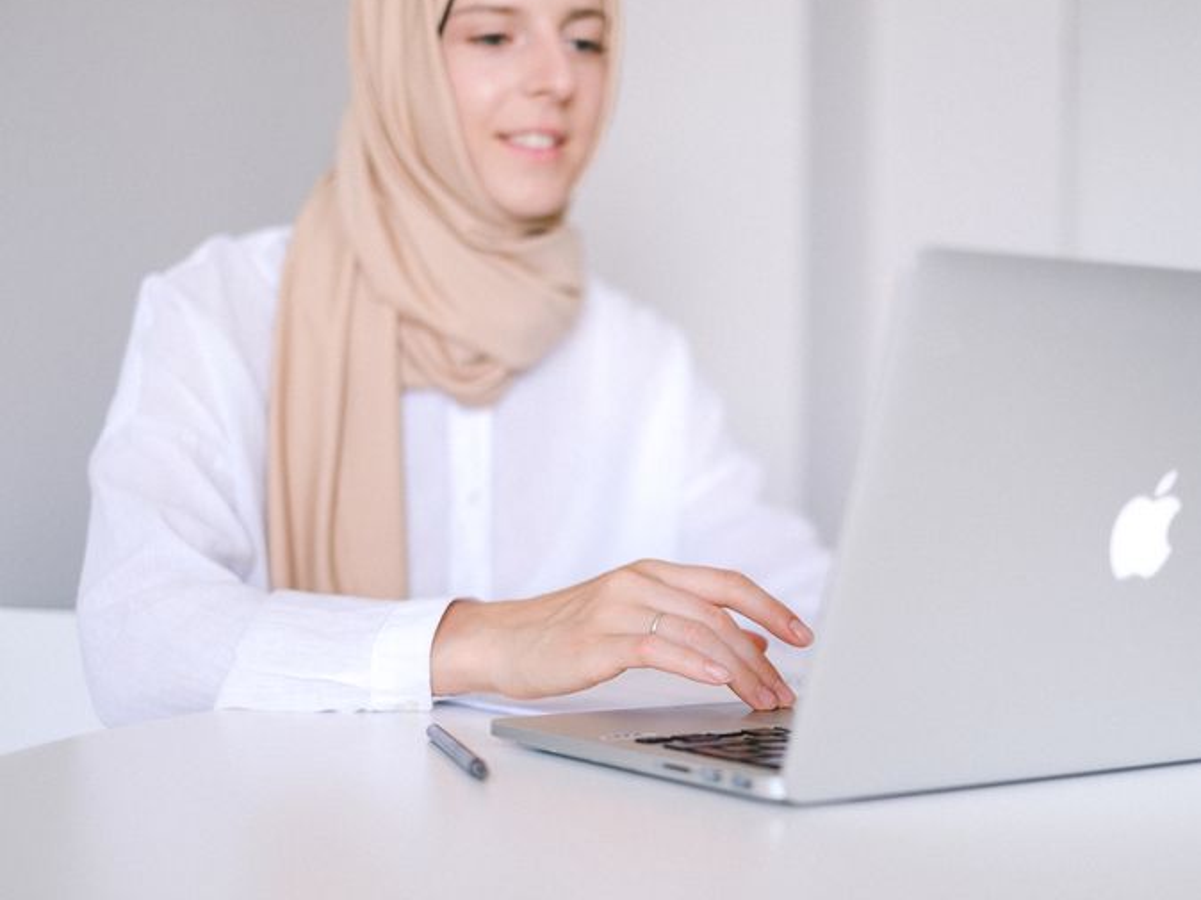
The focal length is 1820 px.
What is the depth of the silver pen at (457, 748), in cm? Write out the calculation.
Edge pixels: (426, 727), (487, 777)
True span across the line of sight ≈ 4.2 cm
Span in the image = sqrt((487 - 426)^2 + (777 - 727)^2) = 79 px
Distance = focal length * true span / span in the image = 1820 * 4.2 / 79 = 96.8 cm
